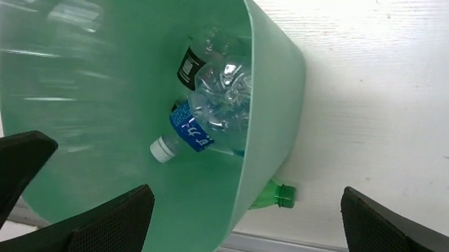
Question: Distance the end effector must still advance to draw even with the bin at <157, 0>?
Answer: About 9.1 inches.

Question: Measure the sideways offset of the bin at <157, 0> from the jaws.
Answer: Roughly 3.7 inches left for the bin at <157, 0>.

Question: does the gripper need to shift left to line up with the white cap at <163, 154>
Answer: Yes.

Question: Is the white cap at <163, 154> beyond where the jaws end up after a 10 inches advance along their pointing direction?
Answer: No.

